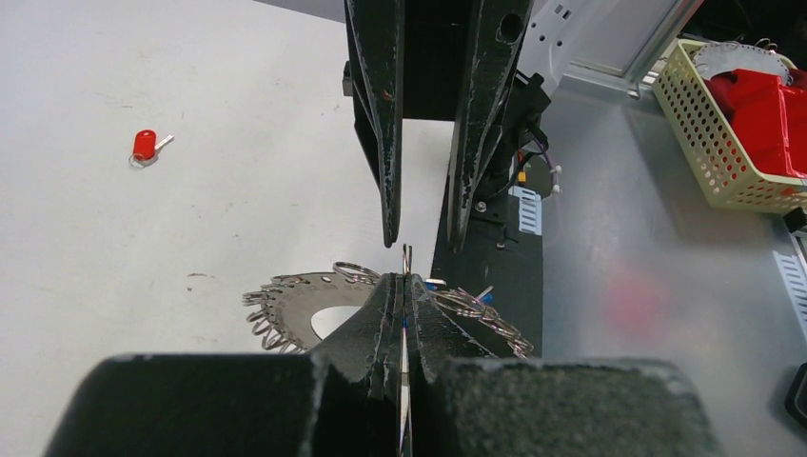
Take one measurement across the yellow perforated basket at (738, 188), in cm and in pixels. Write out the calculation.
Actual size: about 27.5 cm
Edges: (664, 68), (773, 212)
Size in the image = sqrt((773 - 664)^2 + (212 - 68)^2) = 181 px
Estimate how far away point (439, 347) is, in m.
0.081
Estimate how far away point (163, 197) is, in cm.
44.7
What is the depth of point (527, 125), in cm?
44.6
